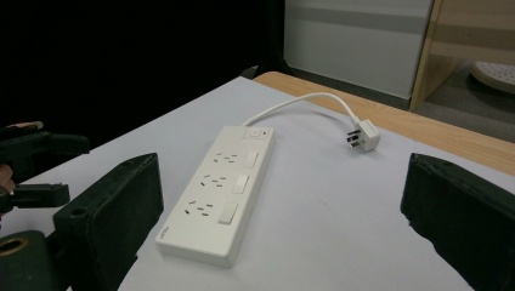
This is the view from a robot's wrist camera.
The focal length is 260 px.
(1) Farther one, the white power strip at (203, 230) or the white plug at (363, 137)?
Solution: The white plug.
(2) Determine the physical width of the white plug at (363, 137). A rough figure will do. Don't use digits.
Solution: Four centimetres.
